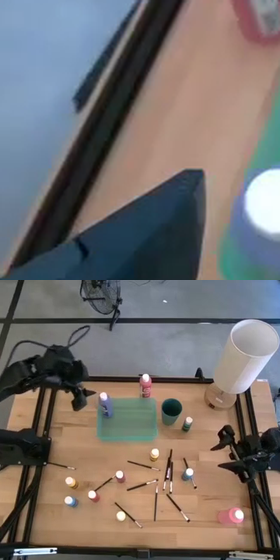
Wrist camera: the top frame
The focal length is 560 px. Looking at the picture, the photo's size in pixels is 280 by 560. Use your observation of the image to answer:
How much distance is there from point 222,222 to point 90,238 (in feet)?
1.08

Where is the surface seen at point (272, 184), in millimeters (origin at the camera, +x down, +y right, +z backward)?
(19, 55, -229)

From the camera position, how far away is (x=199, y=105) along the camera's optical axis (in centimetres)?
43.6

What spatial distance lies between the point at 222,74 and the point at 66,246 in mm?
373

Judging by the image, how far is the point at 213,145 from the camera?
0.42 metres

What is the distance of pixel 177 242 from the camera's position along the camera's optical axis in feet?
0.29

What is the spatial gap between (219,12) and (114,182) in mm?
162

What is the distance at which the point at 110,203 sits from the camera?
1.424 ft

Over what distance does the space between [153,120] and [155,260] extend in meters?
0.37

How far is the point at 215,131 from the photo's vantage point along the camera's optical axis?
425 millimetres

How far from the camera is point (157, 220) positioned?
3.29 inches

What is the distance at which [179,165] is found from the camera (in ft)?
1.40

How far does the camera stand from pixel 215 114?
0.43m

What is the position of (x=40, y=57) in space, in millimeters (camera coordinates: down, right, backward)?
(-222, -254, -1571)

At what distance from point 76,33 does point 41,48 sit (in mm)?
99

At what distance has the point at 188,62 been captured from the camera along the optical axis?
452 mm

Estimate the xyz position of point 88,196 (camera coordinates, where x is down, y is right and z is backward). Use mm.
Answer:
(42, -35, -441)
